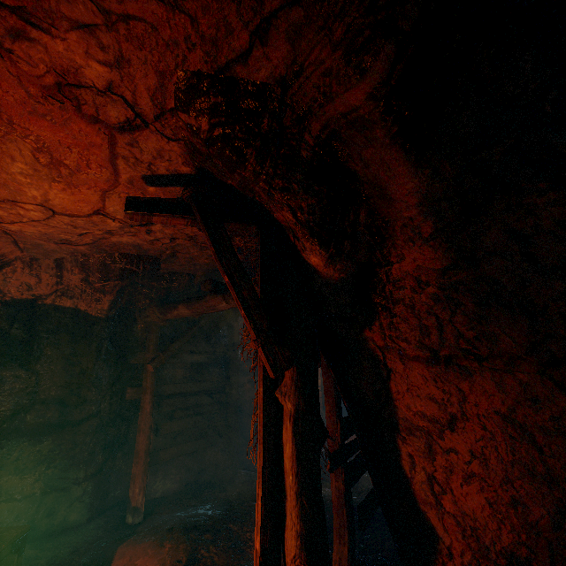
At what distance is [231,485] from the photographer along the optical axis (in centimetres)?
670

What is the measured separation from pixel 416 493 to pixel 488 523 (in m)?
0.44

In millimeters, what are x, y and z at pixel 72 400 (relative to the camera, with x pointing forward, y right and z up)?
(5133, -3826, -2125)

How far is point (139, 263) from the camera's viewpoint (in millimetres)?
4898

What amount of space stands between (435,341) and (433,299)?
0.31 m

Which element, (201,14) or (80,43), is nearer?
(201,14)

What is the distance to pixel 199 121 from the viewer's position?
205 cm

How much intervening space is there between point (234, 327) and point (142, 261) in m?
4.01

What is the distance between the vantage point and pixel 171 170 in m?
2.75

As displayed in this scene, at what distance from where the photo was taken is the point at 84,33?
1.65 meters

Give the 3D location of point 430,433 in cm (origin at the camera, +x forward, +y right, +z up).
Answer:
(206, 107, -110)

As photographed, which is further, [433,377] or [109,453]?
[109,453]

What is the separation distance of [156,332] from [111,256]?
214cm

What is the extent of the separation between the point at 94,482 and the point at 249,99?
7.00m

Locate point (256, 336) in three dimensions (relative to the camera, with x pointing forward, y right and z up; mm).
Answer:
(2311, -213, -437)

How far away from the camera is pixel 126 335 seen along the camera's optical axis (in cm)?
598

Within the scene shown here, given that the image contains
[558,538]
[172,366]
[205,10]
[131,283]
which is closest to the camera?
[205,10]

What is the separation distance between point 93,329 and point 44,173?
11.5 feet

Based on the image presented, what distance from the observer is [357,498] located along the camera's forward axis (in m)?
5.82

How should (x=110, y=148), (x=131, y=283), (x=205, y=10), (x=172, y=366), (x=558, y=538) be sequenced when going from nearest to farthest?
(x=205, y=10) < (x=558, y=538) < (x=110, y=148) < (x=131, y=283) < (x=172, y=366)

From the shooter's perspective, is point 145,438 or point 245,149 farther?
point 145,438

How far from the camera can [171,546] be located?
171 inches

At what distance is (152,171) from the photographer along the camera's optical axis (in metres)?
2.73
